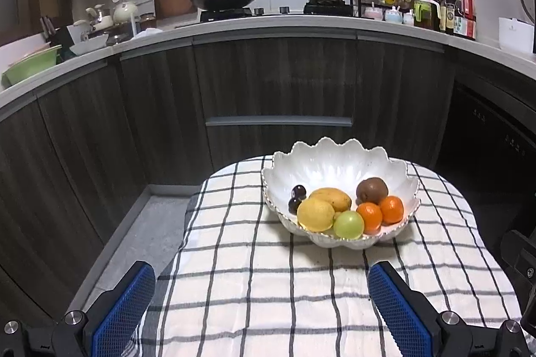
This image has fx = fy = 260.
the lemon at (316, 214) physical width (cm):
6.0
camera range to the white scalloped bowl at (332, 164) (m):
0.544
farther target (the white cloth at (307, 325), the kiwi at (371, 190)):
kiwi
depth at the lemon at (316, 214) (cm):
39.2
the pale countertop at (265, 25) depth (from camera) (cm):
75.4
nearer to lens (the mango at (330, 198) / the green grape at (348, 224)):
green grape
